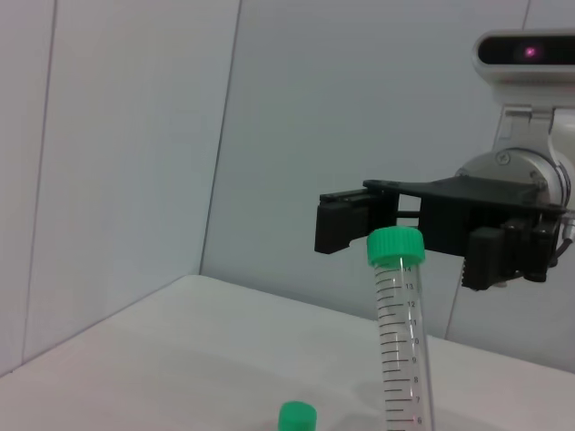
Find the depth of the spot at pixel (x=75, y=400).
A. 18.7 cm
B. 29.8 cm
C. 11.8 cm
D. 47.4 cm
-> D. 47.4 cm
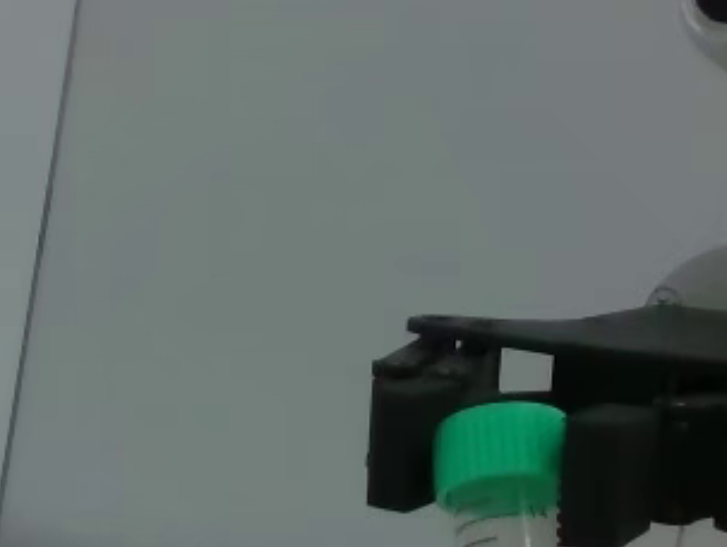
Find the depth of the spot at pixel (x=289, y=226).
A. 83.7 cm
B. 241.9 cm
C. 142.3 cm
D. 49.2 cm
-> A. 83.7 cm
